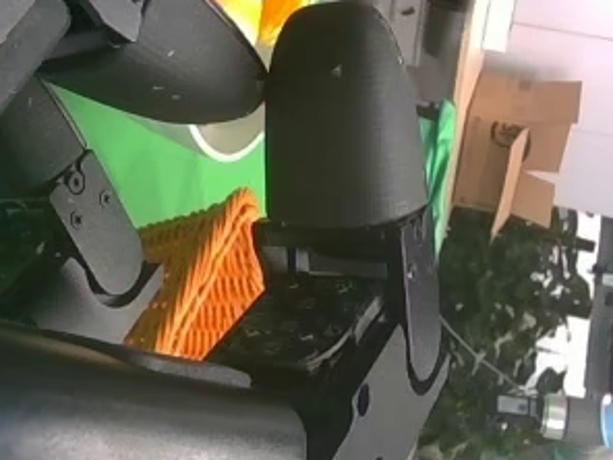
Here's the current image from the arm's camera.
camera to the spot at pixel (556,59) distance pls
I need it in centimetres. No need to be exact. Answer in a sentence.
Seen from the camera, the spot at pixel (556,59) lies at a depth of 249 cm.
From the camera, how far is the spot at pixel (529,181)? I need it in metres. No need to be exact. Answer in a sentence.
The camera is separated from the spot at pixel (529,181) by 2.59 m.
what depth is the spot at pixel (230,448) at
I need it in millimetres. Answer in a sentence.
The z-distance from the camera to the spot at pixel (230,448) is 93 mm.
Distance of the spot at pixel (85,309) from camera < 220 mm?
Yes
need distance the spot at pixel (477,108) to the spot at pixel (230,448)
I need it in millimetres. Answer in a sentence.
The real-world distance between the spot at pixel (477,108) and the spot at pixel (230,448) is approximately 2465 mm.
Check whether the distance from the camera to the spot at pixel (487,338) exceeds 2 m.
Yes
